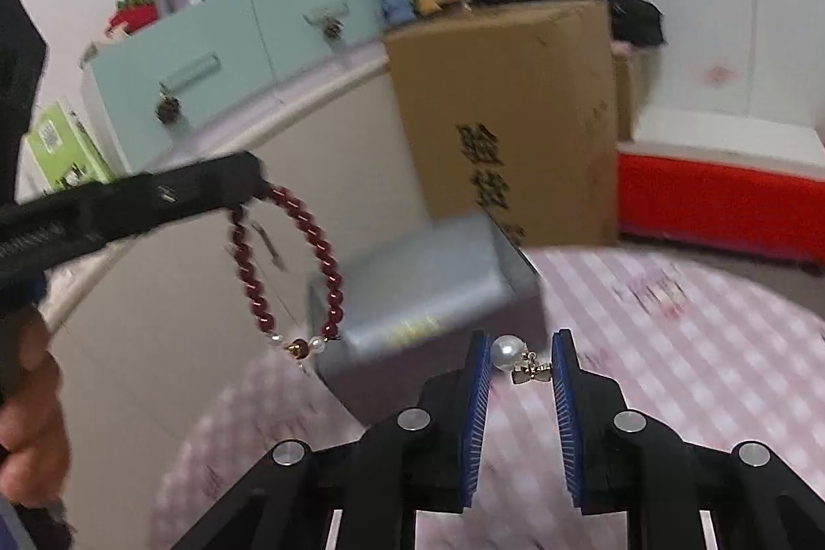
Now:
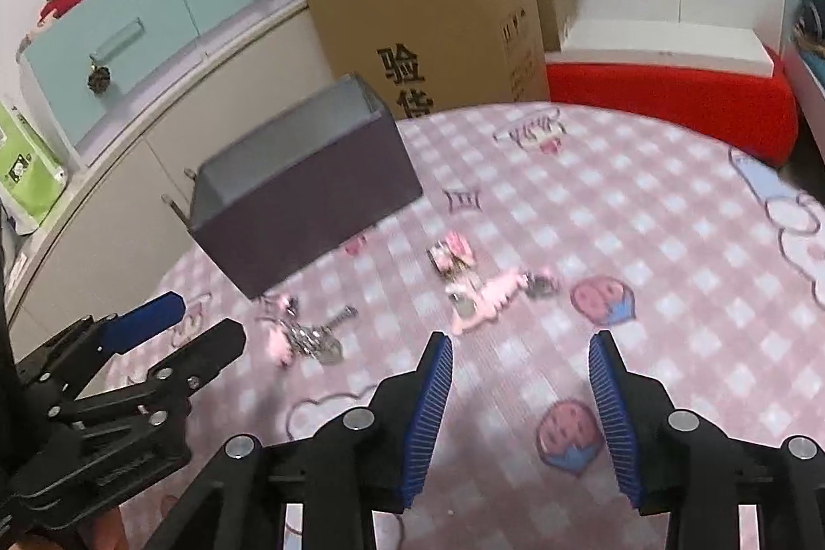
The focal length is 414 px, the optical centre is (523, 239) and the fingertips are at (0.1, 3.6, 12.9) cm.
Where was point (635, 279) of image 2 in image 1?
[723, 430]
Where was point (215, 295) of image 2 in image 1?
[319, 410]
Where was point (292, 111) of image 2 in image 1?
[408, 239]
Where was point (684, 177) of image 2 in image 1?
[767, 336]
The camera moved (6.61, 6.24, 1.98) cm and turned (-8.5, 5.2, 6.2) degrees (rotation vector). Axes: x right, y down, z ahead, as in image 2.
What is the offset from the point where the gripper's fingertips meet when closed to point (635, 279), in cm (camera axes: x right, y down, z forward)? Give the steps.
Match in image 1: (723, 430)
Lens distortion: too large to triangulate
Estimated depth ≈ 19.8 cm
Right of the camera = (x − centre x) × depth / focal length = (635 − 523) × 19.8 / 414 = 5.4 cm
Down from the camera = (y − centre y) × depth / focal length = (279 − 239) × 19.8 / 414 = 1.9 cm
From the fingertips = (right, down, depth) − fingertips = (5.4, 1.9, 19.8) − (0.1, 3.6, 12.9) = (5.3, -1.7, 6.9) cm
Between the fingers? no
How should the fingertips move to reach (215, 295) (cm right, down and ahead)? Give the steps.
Match in image 1: (319, 410)
Lens distortion: too large to triangulate
Estimated depth ≈ 23.9 cm
Right of the camera ≈ -22.5 cm
Down from the camera ≈ 4.0 cm
From the fingertips = (right, down, depth) − fingertips = (-22.5, 4.0, 23.9) − (0.1, 3.6, 12.9) = (-22.6, 0.4, 11.0) cm
Between the fingers? no
